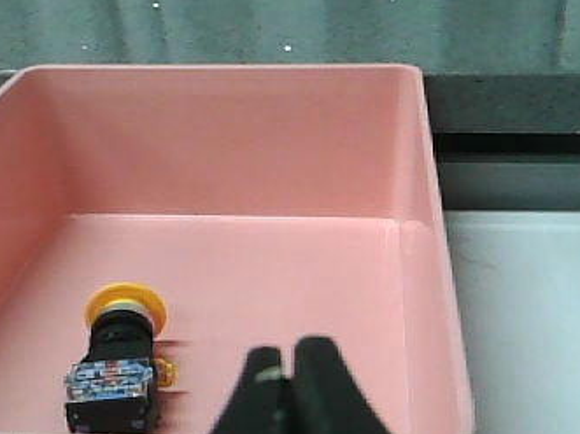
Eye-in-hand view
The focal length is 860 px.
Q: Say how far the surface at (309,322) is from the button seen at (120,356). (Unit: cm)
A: 10.3 cm.
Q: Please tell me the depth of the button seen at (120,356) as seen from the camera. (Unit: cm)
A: 38.0 cm.
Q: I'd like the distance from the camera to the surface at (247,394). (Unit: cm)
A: 9.8 cm.
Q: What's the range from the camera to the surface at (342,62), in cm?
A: 53.6 cm.
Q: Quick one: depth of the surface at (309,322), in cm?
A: 43.9 cm.
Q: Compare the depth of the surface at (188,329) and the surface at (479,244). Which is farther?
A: The surface at (479,244).
